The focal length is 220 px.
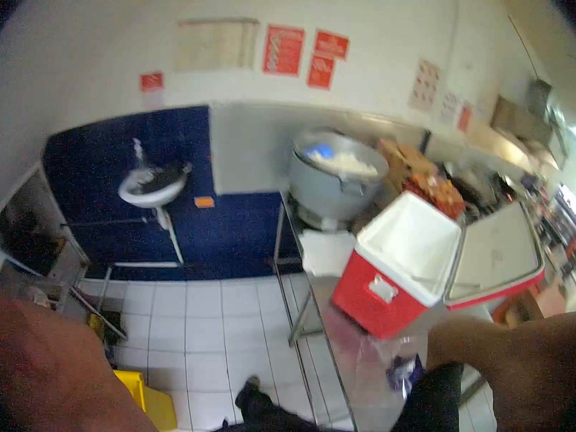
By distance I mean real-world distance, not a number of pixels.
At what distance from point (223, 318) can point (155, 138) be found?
1352mm

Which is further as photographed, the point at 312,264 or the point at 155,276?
the point at 155,276

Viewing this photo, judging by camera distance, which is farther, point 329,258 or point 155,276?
point 155,276

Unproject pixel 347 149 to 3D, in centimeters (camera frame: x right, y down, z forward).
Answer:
(34.8, -39.1, 122.8)

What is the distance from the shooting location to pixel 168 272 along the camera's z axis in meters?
1.74

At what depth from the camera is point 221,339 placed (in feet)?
4.59

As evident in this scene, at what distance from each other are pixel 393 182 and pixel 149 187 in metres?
1.40

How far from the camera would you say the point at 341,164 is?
1.12 metres

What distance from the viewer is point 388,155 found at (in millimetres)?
1162

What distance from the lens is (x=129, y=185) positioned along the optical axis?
1.07 metres

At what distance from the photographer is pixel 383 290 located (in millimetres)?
575

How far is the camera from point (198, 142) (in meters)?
1.17

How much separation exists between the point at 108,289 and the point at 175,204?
3.561 feet

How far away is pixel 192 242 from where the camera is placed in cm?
162.3

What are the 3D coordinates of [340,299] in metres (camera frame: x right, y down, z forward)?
(0.201, 0.317, 0.786)

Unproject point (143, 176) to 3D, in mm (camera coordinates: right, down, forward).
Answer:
(-848, -231, 1083)

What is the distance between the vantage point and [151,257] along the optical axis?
1.59 meters

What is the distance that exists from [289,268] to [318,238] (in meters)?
0.77

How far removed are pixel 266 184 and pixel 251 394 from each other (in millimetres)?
1326

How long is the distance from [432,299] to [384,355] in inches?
13.34
